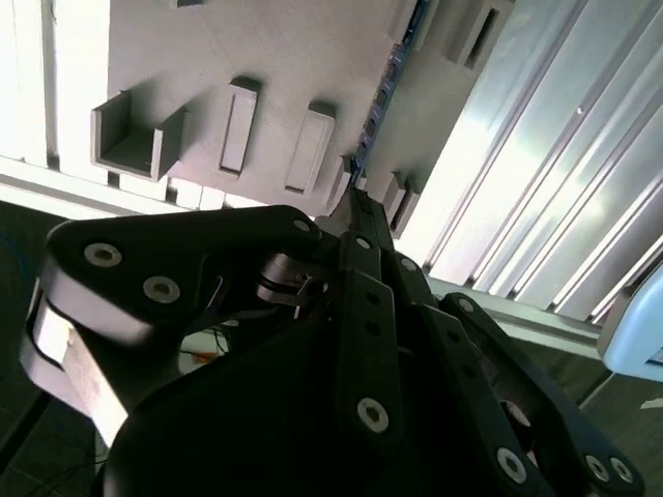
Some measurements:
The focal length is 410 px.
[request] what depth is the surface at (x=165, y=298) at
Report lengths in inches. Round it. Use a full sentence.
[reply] The camera sees the surface at (x=165, y=298) at a depth of 3 inches.
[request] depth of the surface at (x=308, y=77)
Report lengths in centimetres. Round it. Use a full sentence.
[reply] The surface at (x=308, y=77) sits 24 centimetres from the camera.
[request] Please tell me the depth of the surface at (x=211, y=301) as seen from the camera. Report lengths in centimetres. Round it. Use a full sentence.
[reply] In this image, the depth of the surface at (x=211, y=301) is roughly 10 centimetres.
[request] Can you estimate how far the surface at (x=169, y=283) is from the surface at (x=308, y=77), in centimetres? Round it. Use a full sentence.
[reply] The vector from the surface at (x=308, y=77) to the surface at (x=169, y=283) has a length of 19 centimetres.
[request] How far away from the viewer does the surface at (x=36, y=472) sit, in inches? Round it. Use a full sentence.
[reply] The depth of the surface at (x=36, y=472) is 74 inches.
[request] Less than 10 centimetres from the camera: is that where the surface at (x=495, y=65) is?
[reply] no
